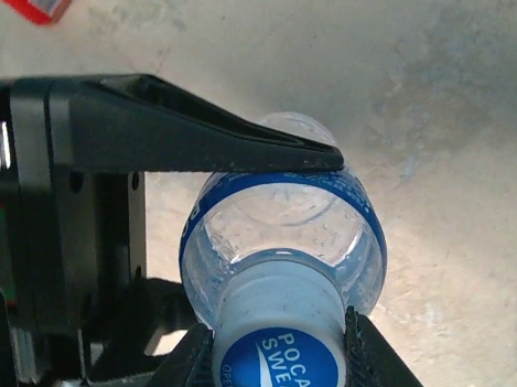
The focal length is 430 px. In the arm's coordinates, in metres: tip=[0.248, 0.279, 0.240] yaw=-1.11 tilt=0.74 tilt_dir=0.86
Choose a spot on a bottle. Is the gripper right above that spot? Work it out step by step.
Bottle: at (282, 249)
Spot straight below the gripper: (392, 296)
Offset right in the image ≈ -0.004 m
Offset up in the image ≈ 0.022 m
Image right, in the arm's axes = (cos(yaw), sin(yaw)) = (cos(-1.11), sin(-1.11)) = (0.445, -0.896)
Image up, in the arm's axes = (-sin(yaw), cos(yaw)) = (0.896, 0.445)
Move = offset right * image right + offset up * image up = -0.004 * (0.445, -0.896) + 0.022 * (0.896, 0.445) = (0.018, 0.013) m
New position = tip + move = (0.248, 0.279) + (0.018, 0.013) = (0.266, 0.292) m
Length of the move = sqrt(0.018^2 + 0.013^2) = 0.022 m
Lined up (within 0.02 m)? 0.022 >= 0.02, so no
